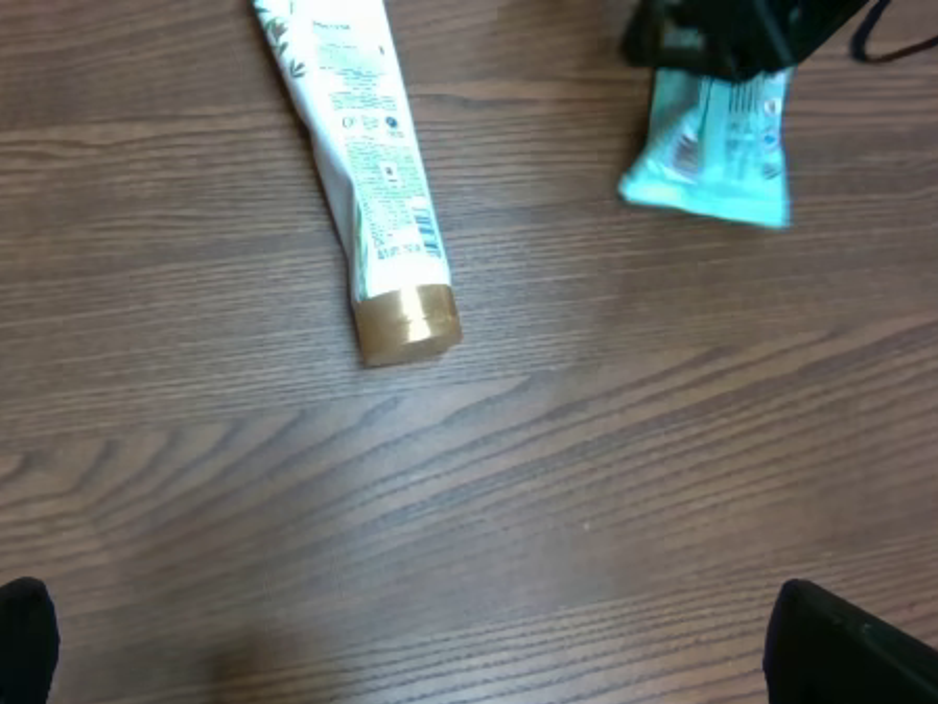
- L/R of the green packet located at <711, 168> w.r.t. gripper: right
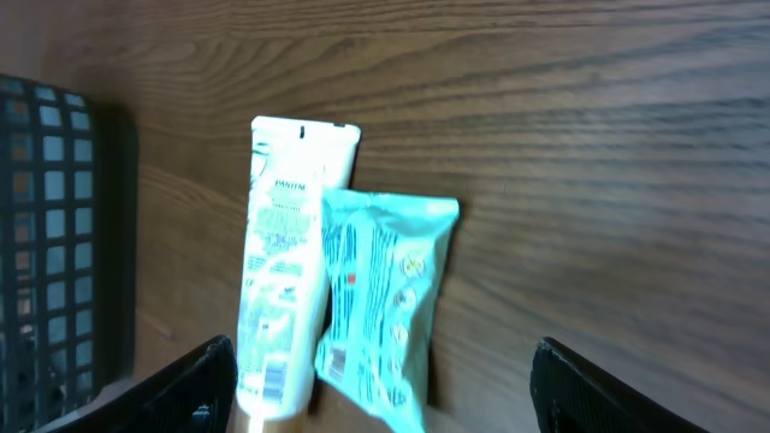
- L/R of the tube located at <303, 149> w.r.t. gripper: left
